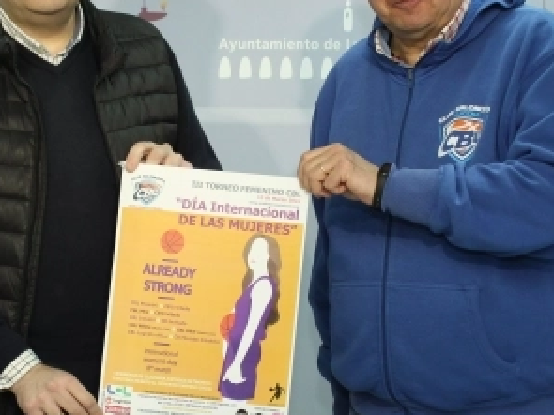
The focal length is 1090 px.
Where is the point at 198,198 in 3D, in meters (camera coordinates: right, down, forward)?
(-0.16, -0.02, 2.15)

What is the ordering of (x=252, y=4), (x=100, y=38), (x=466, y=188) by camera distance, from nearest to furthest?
(x=466, y=188) < (x=100, y=38) < (x=252, y=4)

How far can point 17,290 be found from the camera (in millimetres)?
2084

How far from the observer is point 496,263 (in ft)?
6.53

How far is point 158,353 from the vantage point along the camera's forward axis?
215 centimetres

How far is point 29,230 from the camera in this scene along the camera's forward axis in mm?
2086

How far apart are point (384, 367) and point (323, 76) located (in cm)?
137

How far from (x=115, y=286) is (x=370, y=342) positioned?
0.51m

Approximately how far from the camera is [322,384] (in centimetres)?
331

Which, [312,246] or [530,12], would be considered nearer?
[530,12]

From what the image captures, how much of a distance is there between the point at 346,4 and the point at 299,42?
174 mm

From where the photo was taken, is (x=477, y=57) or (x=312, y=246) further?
(x=312, y=246)

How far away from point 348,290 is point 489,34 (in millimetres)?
541

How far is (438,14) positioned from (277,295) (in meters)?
0.63

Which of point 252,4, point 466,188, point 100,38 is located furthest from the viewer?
point 252,4

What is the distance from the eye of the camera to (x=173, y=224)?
2147 millimetres

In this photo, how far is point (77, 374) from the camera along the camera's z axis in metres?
2.18

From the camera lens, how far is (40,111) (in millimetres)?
2117

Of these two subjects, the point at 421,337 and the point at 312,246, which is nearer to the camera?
the point at 421,337

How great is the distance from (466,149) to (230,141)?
4.45 ft

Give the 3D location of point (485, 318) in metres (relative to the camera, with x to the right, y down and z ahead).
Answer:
(0.37, 0.20, 1.97)

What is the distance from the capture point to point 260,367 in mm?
2173

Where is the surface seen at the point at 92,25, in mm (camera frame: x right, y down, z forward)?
(-384, -381, 2254)
